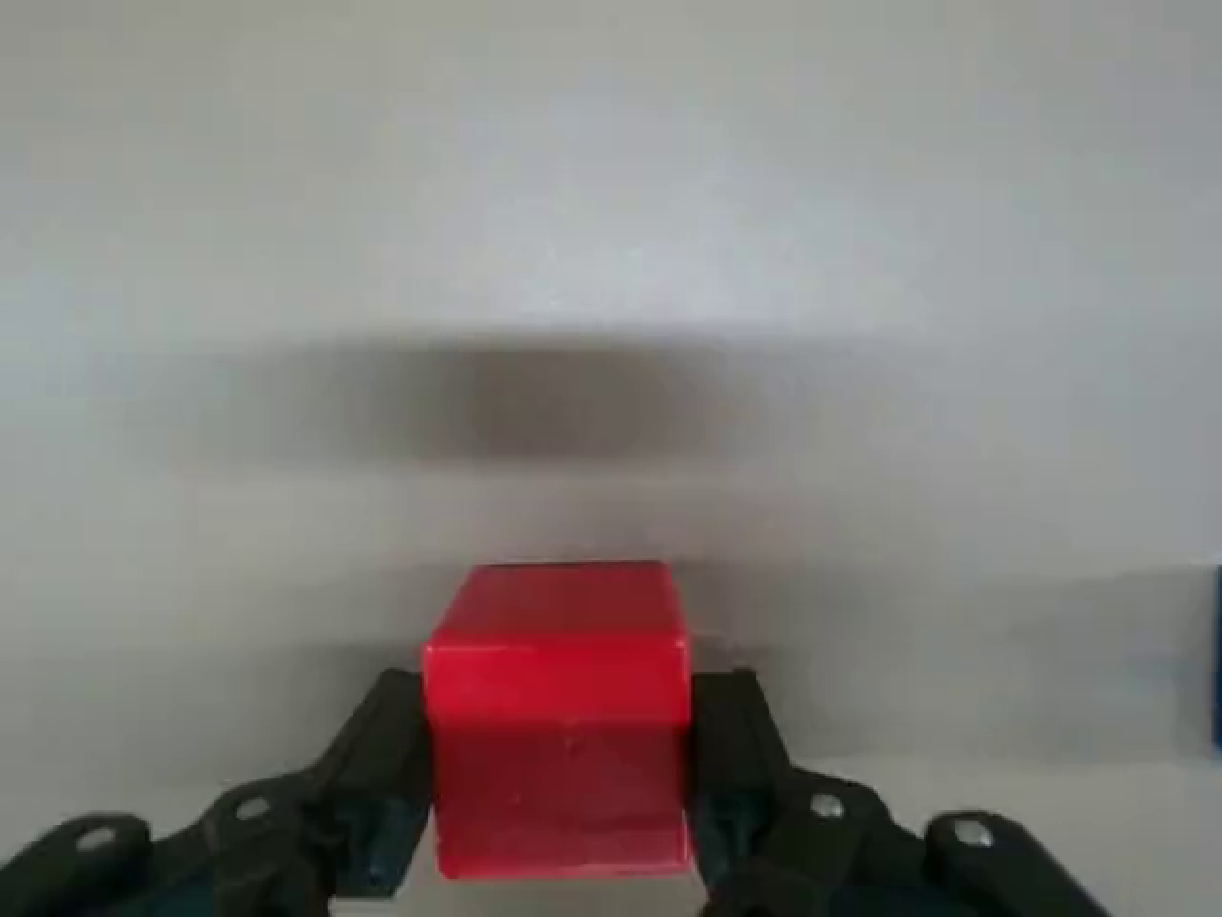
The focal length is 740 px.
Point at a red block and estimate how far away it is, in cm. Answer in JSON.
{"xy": [558, 667], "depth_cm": 12.2}
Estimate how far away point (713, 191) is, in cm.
16.9
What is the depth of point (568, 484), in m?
0.18
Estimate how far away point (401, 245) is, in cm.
17.1
